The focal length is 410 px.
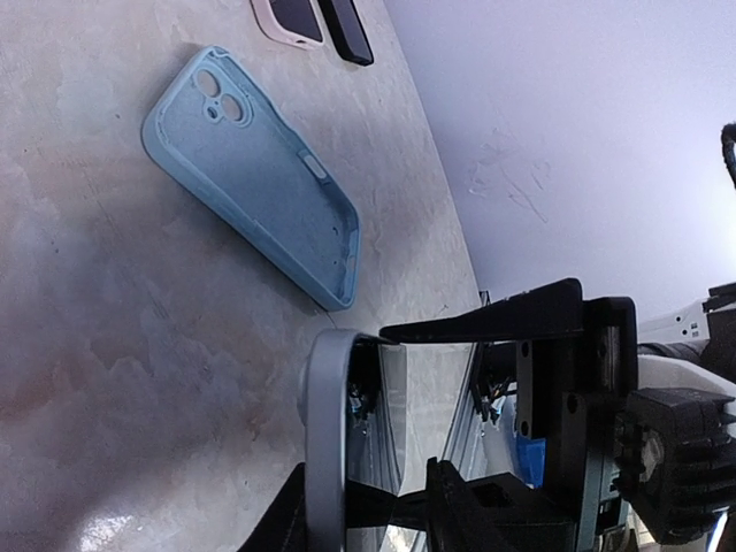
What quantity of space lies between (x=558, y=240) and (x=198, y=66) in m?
0.691

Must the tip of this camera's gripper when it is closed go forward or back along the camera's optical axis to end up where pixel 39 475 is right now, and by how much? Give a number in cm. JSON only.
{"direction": "back", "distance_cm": 2.0}

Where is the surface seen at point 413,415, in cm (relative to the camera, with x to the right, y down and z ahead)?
(3.5, 11.1, 31.2)

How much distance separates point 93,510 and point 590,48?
0.818 m

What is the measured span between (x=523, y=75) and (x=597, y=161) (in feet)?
0.661

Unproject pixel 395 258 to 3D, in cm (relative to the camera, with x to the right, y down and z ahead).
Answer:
(2.2, -1.6, 34.8)

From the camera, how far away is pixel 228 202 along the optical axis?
0.155m

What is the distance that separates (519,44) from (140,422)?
755mm

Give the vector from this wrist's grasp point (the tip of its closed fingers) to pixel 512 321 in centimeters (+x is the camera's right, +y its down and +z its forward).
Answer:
(5.1, -3.5, 4.7)

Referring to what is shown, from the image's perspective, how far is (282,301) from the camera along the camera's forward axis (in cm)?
19.6

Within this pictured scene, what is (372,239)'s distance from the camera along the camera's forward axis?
31.3cm

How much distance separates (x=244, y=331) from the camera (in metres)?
0.167

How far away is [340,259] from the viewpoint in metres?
0.251

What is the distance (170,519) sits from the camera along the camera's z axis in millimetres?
108

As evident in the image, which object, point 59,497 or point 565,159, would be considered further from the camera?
point 565,159

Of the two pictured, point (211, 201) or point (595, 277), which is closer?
point (211, 201)

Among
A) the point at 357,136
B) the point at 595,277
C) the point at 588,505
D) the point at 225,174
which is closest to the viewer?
the point at 588,505

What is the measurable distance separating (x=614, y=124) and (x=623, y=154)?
0.056 m

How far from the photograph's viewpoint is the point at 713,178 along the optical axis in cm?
55.0

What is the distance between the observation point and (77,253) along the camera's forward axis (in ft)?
0.335

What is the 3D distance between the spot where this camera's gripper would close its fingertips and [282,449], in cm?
8.9

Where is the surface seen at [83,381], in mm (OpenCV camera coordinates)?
(-84, 31, 96)

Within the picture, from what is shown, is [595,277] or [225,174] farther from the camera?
[595,277]

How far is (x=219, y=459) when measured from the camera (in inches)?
5.33

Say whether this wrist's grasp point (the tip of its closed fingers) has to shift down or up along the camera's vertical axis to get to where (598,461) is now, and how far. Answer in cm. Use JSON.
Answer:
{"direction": "down", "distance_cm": 1.8}

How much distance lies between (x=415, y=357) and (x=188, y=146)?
0.840 feet

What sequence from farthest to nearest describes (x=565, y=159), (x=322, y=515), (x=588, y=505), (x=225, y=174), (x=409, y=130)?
(x=565, y=159)
(x=409, y=130)
(x=225, y=174)
(x=588, y=505)
(x=322, y=515)
